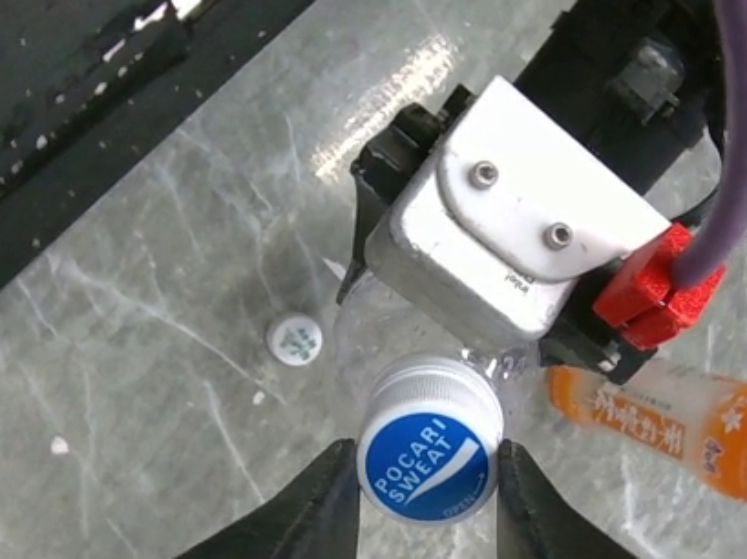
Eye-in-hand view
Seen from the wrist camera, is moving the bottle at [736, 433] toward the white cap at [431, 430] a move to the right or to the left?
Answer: left
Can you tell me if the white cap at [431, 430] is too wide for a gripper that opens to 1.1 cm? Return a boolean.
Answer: true
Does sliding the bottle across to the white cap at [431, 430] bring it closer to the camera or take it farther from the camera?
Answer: closer
